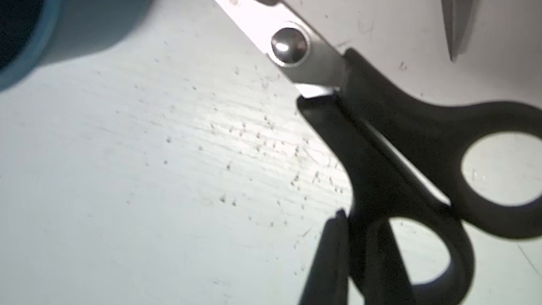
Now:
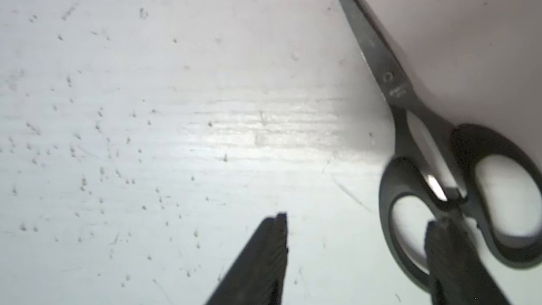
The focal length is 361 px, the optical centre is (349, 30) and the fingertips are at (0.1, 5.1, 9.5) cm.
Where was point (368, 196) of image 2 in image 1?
out of view
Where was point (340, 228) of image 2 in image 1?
[507, 281]
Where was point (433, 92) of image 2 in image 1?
out of view
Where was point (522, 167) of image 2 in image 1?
out of view
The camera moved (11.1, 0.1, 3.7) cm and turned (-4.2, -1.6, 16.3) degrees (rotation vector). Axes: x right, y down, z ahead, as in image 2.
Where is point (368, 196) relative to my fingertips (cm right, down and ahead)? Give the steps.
In image 1: out of view, so can't triangulate
Depth by eye ≈ 13.6 cm
Right of the camera ≈ 0.7 cm
Down from the camera ≈ 5.8 cm
From the fingertips = (right, down, depth) − fingertips = (0.7, 5.8, 13.6) − (0.1, 5.1, 9.5) = (0.6, 0.7, 4.1) cm
Between the fingers? no
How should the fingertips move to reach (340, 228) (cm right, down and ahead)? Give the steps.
In image 1: (507, 281)
Lens distortion: small
Without the rotation = (507, 281) rotated by (4.2, 1.6, -16.3) degrees = (571, 194)
Parallax in x = 571 − 340 = 231 px
Pixels from centre = 571 − 349 = 222 px
Depth = (focal length × move right − pixels from centre × move ahead) / parallax = (361 × 11.1 − 222 × 3.7) / 231 = (4007.1 − 821.4) / 231 = 3185.7 / 231 = 13.8 cm
Right of the camera ≈ -0.4 cm
Down from the camera ≈ 7.1 cm
From the fingertips = (right, down, depth) − fingertips = (-0.4, 7.1, 13.8) − (0.1, 5.1, 9.5) = (-0.5, 2.0, 4.3) cm
Between the fingers? no
